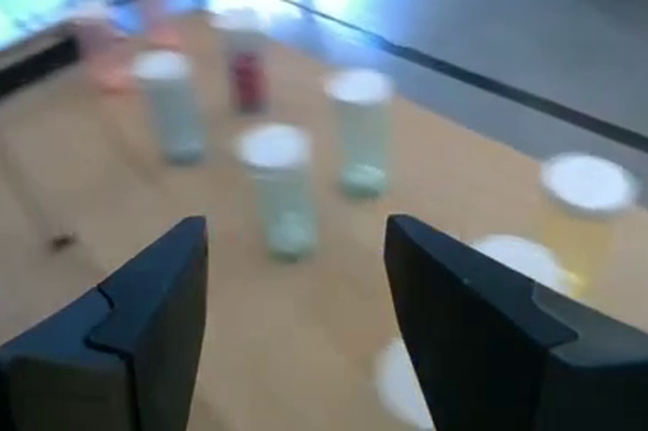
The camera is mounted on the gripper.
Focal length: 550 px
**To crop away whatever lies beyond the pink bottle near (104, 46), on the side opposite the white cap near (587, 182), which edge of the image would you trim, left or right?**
Left

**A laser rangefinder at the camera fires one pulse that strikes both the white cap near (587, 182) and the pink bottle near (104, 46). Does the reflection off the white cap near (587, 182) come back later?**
No

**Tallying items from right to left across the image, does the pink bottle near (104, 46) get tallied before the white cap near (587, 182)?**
No

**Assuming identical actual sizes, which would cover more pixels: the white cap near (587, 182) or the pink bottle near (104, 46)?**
The white cap

